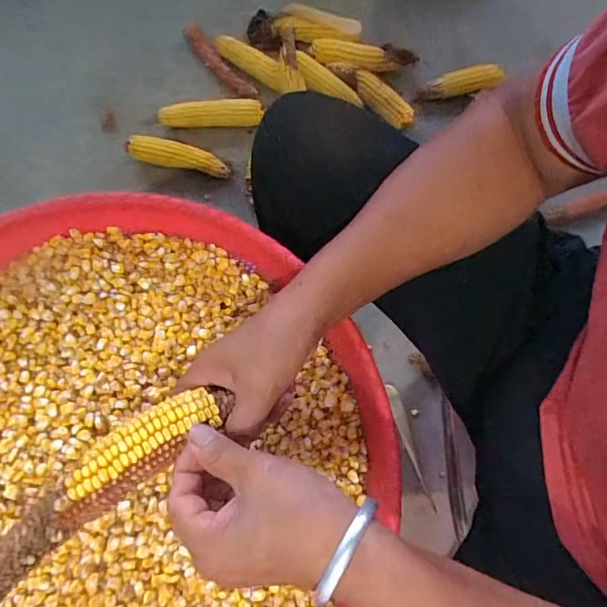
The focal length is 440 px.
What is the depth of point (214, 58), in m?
0.869
